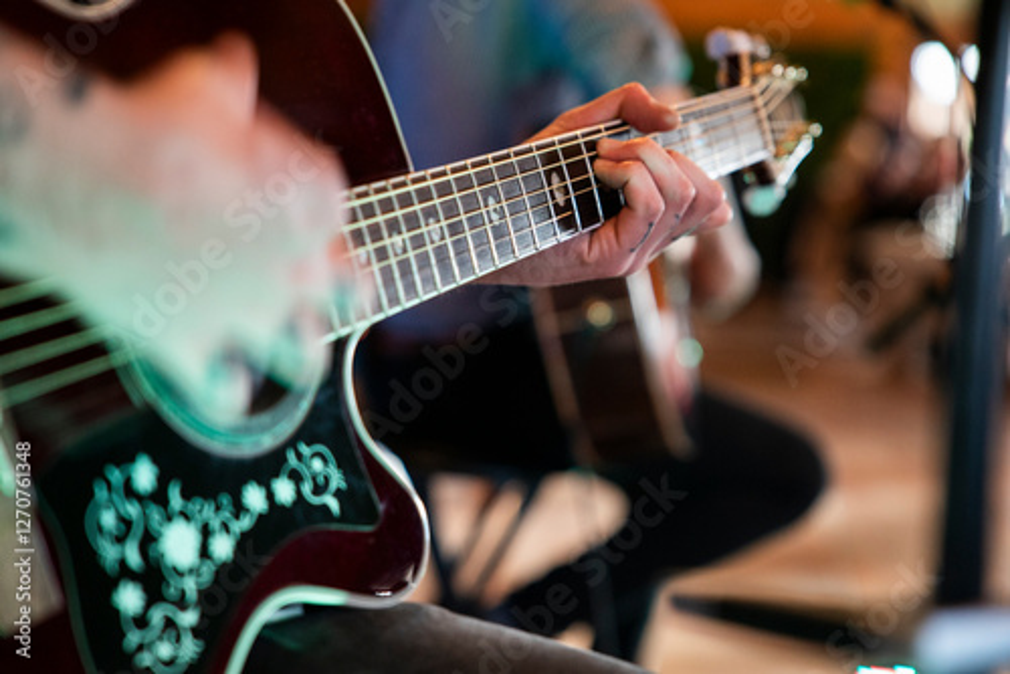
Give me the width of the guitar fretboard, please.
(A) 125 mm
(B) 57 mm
B
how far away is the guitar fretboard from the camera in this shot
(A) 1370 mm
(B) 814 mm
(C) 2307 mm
B
